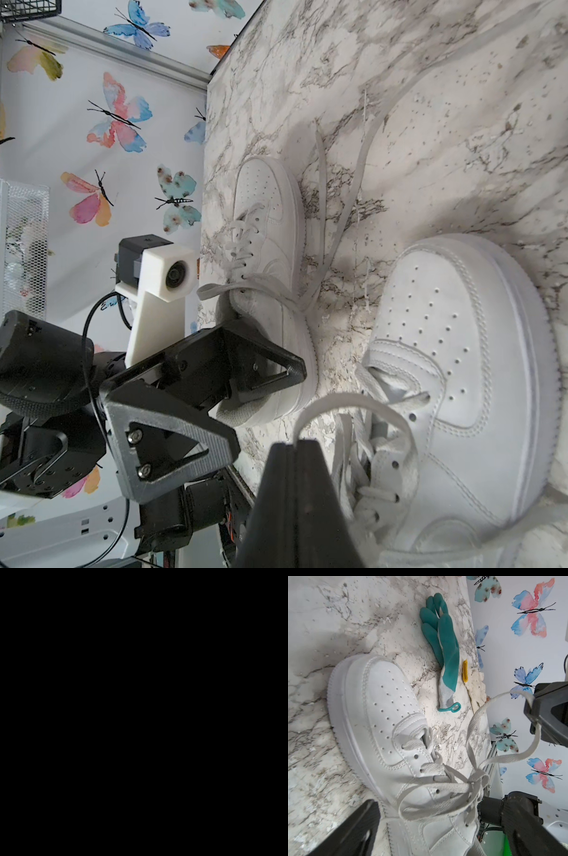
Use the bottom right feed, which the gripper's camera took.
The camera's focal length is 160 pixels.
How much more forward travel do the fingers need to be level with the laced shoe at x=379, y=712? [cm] 5.9 cm.
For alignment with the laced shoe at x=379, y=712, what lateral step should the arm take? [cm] Left by 5.2 cm.
